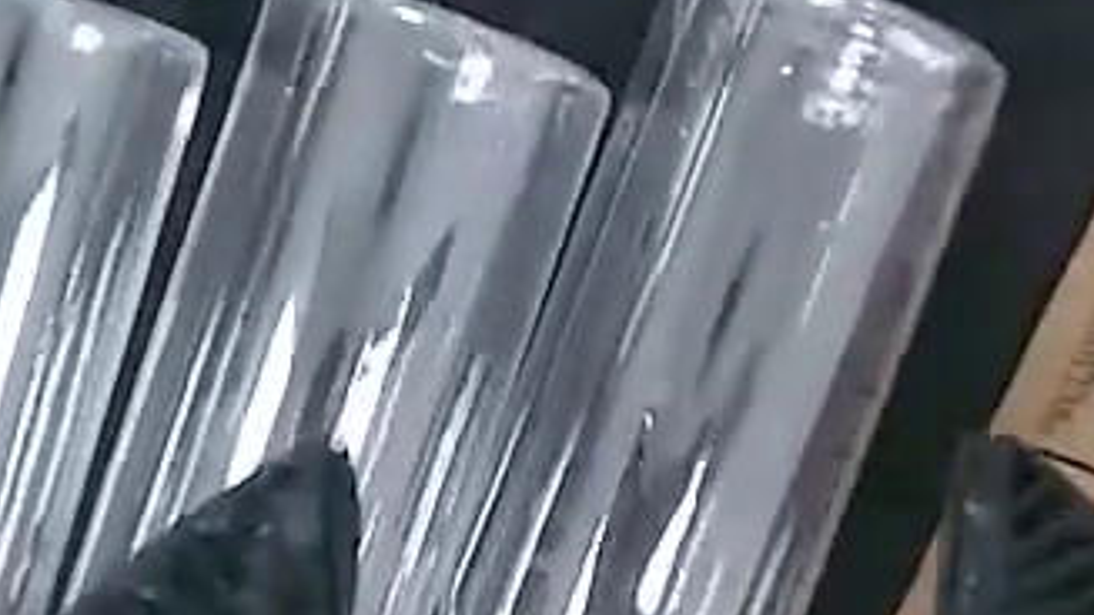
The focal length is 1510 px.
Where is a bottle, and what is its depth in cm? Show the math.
Pixel: (787, 158)
Edge pixels: (531, 387), (841, 504)
Size in pixels = √((841 - 531)² + (504 - 387)²) = 331 px
Real size ≈ 4.0 cm
Depth = focal length × real size / size in pixels = 1510 × 4.0 / 331 = 18.2 cm
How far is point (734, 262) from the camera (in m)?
0.175
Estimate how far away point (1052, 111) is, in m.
0.201
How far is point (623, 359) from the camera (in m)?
0.178
